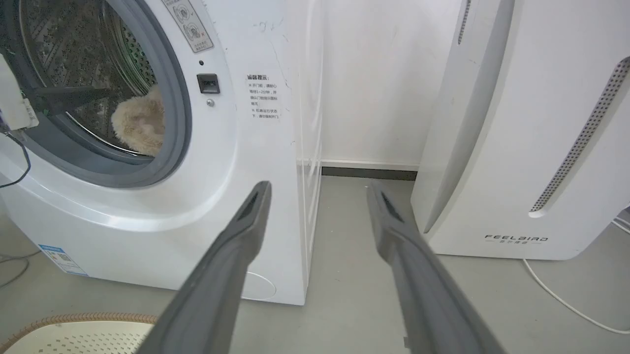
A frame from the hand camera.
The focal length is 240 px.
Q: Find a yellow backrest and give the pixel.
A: There isn't a yellow backrest in this view.
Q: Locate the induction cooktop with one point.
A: I can't find the induction cooktop in this picture.
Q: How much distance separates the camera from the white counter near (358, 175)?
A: This image doesn't seem to have a white counter in it.
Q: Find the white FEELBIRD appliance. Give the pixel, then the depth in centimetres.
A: (516, 148), 41.6 centimeters
